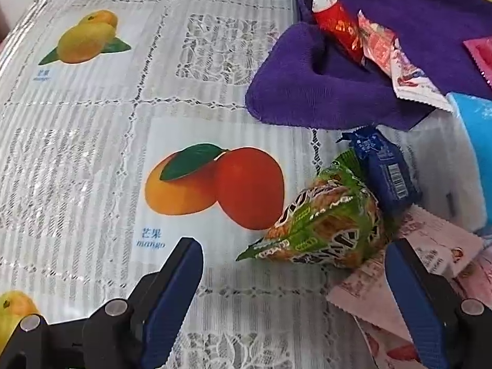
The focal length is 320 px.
Sliding the pink packet at pixel (445, 249) over to the blue packet at pixel (384, 166) would move it in the image in this vertical direction: up.
The horizontal direction the purple towel at pixel (306, 84) must move in the image to reach the blue packet at pixel (384, 166) is right.
The horizontal direction the pink packet at pixel (445, 249) must move in the image to reach the purple towel at pixel (306, 84) is left.
